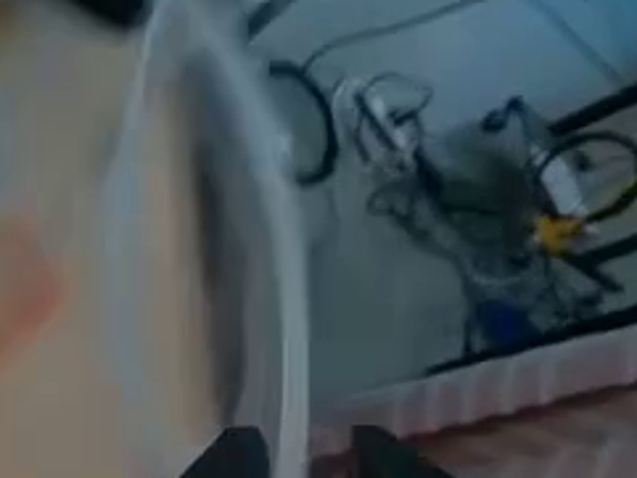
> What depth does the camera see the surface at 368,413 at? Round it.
I'd estimate 1.0 m.
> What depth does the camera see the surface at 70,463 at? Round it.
I'd estimate 0.3 m.
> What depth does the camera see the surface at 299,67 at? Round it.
I'd estimate 2.1 m.
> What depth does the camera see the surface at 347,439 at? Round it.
I'd estimate 1.1 m.
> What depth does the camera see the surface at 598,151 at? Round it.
I'd estimate 3.0 m.
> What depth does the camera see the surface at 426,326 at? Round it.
I'd estimate 2.2 m.
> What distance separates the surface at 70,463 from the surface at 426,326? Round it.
Around 1.9 m, point to point.
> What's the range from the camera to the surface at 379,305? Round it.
Maybe 2.0 m.
